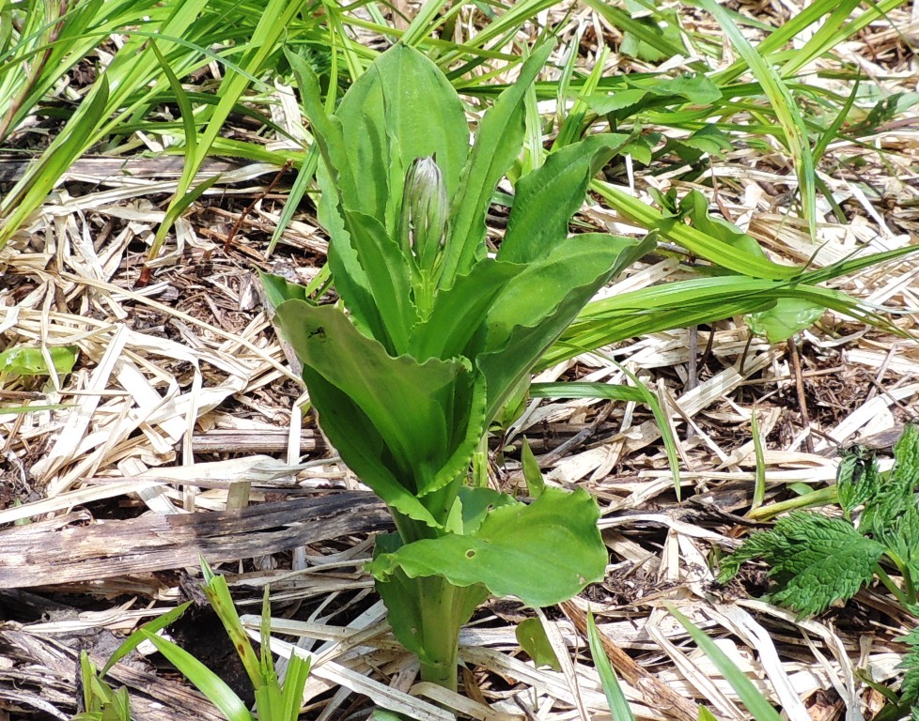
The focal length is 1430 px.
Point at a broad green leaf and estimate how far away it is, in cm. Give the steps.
Pixel: (333, 199)
Opposite edges: (302, 58), (369, 334)
Size in pixels = sqrt((369 - 302)**2 + (334 - 58)**2) = 284 px
True size ~ 11.6 cm
Distance = focal length * true size / size in pixels = 1430 * 11.6 / 284 = 58.4 cm
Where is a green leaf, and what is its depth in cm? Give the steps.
Pixel: (515, 550)
Opposite edges: (370, 569), (601, 539)
Size in pixels = sqrt((601 - 370)**2 + (569 - 539)**2) = 233 px
True size ~ 9.0 cm
Distance = focal length * true size / size in pixels = 1430 * 9.0 / 233 = 55.2 cm
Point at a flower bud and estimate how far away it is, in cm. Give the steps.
Pixel: (425, 212)
Opposite edges: (424, 158), (426, 273)
Size in pixels = sqrt((426 - 424)**2 + (273 - 158)**2) = 115 px
True size ~ 4.5 cm
Distance = focal length * true size / size in pixels = 1430 * 4.5 / 115 = 56.0 cm
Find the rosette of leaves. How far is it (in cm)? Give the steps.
Pixel: (443, 336)
Opposite edges: (414, 50), (452, 683)
Size in pixels = sqrt((452 - 414)**2 + (683 - 50)**2) = 634 px
True size ~ 25.8 cm
Distance = focal length * true size / size in pixels = 1430 * 25.8 / 634 = 58.2 cm
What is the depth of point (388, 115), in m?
0.598
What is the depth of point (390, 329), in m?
0.579
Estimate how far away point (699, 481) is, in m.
0.780
